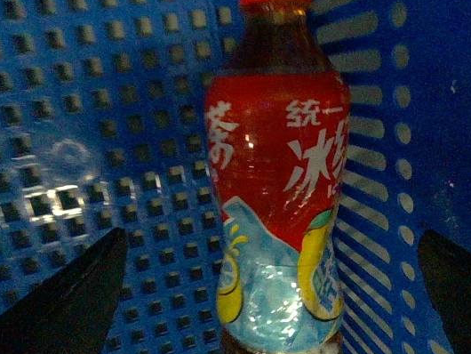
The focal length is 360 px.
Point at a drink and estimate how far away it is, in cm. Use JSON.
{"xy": [277, 167], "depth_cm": 13.6}
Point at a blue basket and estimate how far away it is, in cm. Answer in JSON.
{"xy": [61, 123], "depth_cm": 16.8}
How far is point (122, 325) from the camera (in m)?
0.196
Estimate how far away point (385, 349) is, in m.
0.181
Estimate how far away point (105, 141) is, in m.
0.175
